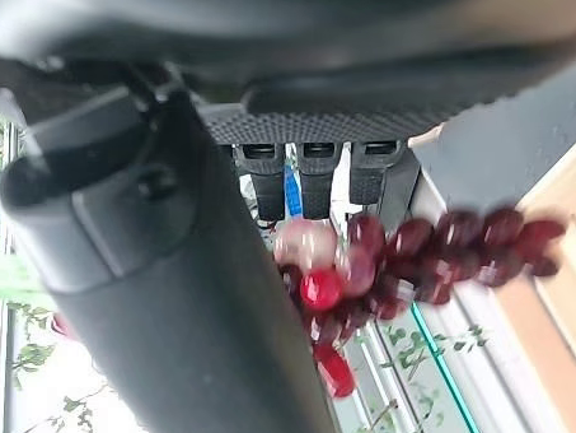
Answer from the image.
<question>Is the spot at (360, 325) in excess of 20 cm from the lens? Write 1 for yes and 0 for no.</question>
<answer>0</answer>
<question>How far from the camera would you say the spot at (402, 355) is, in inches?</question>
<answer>Around 37.3 in</answer>
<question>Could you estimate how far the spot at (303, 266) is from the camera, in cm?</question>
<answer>Around 13.6 cm</answer>
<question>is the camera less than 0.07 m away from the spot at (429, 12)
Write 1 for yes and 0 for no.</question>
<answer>1</answer>
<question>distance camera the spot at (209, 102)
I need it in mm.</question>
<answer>Around 62 mm</answer>
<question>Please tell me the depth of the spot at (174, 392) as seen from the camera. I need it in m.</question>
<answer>Around 0.053 m</answer>
